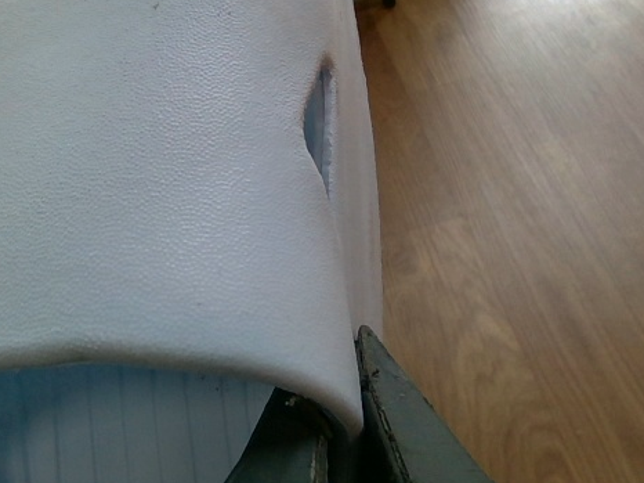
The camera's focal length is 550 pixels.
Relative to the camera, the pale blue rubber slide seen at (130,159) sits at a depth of 7.6 cm.
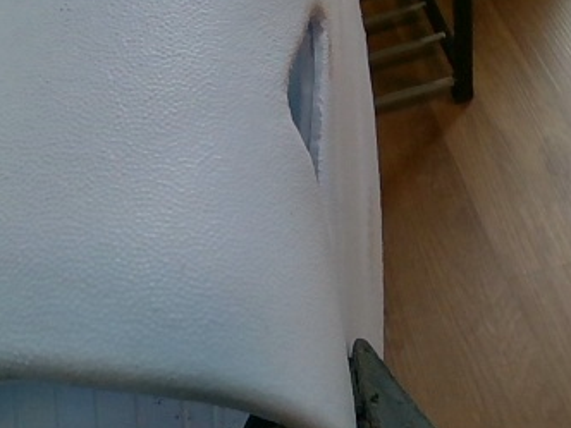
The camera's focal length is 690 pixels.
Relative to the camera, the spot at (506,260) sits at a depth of 60.0 cm.
